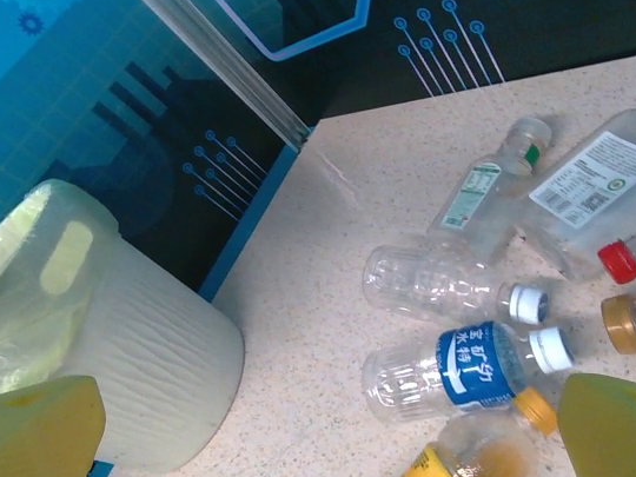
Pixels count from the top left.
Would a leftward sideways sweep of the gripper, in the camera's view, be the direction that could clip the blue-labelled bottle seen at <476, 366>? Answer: no
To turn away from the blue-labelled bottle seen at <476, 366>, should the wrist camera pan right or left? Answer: left
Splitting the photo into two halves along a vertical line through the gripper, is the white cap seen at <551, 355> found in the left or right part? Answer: right
